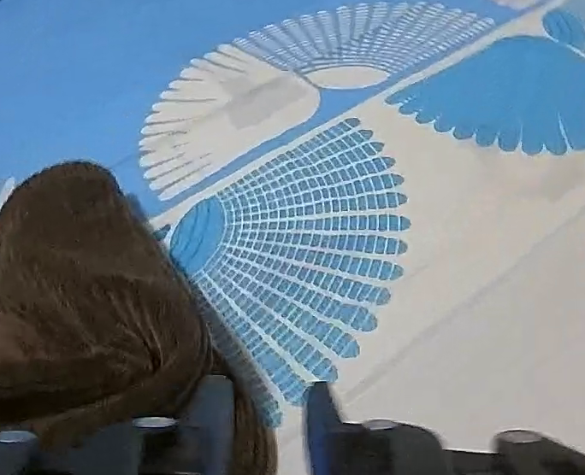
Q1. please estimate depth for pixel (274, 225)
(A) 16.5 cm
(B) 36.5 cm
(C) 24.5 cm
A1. B

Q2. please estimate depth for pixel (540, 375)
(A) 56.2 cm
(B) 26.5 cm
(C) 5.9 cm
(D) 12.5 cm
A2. B

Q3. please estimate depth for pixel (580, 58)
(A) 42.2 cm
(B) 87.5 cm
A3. A

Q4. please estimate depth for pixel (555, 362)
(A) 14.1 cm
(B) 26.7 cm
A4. B

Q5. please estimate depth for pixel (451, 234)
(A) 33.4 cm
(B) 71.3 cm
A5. A

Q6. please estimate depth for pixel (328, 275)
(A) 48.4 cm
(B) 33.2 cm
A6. B

